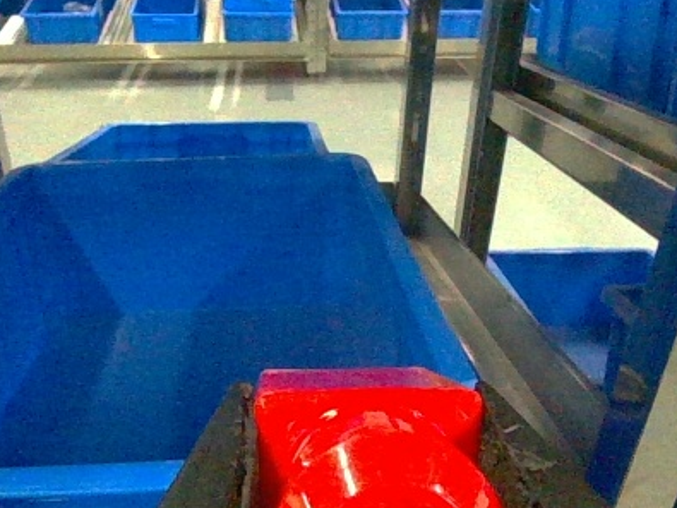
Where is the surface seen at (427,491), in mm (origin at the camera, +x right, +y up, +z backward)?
(9, -25, -73)

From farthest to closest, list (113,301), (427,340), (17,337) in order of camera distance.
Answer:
(113,301) > (17,337) > (427,340)

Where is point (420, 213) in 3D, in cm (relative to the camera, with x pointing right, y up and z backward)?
(12.1, 5.9, -103.9)

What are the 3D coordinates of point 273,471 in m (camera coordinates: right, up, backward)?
(-0.008, -0.027, -0.086)

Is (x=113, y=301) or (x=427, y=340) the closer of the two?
(x=427, y=340)

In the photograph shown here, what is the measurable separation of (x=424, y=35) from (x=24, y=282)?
26.24 inches

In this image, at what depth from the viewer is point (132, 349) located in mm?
641

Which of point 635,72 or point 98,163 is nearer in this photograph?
point 98,163

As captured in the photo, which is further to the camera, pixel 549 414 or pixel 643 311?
pixel 549 414

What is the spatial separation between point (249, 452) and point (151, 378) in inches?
21.95

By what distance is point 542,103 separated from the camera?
3.121 ft

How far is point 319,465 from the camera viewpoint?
7.7cm

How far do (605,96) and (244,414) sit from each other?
0.807 metres

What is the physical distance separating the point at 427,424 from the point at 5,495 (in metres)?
0.223

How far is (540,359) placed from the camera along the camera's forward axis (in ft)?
2.092

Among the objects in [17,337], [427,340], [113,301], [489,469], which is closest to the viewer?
[489,469]

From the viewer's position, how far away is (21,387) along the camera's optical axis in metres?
0.565

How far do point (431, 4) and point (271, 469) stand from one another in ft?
3.225

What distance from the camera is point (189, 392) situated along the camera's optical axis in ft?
1.930

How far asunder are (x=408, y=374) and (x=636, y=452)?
0.357m

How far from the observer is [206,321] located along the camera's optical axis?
0.686 meters

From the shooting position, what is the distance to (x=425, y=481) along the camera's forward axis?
73mm

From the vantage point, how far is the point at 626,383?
0.415m
